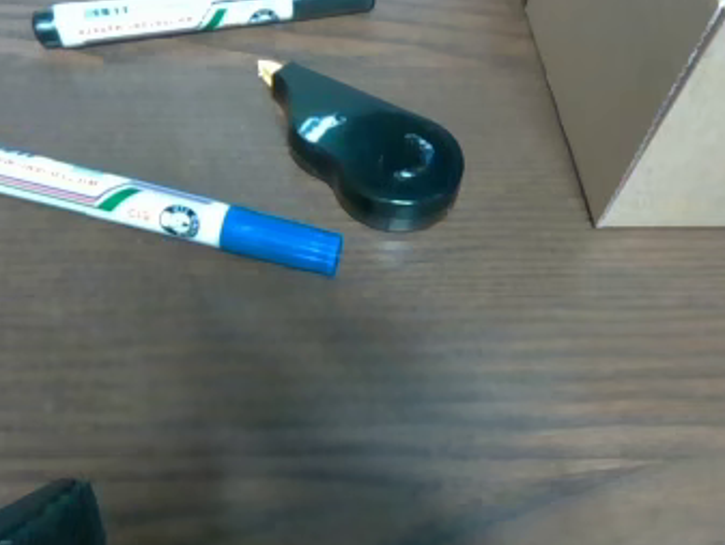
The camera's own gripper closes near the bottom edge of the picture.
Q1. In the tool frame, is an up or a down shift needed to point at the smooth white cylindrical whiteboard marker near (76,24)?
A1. up

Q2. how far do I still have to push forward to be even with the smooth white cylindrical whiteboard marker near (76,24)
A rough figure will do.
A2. approximately 21 centimeters

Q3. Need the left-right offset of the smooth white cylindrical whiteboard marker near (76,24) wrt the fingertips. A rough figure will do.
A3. left by 13 centimeters

